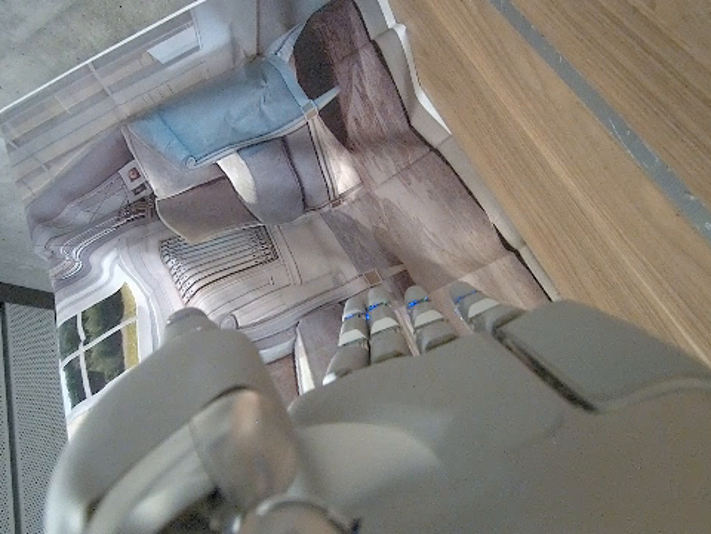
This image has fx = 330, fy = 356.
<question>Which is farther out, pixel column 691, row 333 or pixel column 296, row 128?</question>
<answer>Pixel column 296, row 128.</answer>
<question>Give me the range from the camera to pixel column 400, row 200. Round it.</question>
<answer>62cm.</answer>
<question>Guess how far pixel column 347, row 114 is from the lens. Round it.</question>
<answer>65cm.</answer>
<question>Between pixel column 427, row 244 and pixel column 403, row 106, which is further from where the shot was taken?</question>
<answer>Pixel column 403, row 106.</answer>
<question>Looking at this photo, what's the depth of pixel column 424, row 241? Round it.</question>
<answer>57cm.</answer>
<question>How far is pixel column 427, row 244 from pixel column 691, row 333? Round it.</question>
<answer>32cm.</answer>
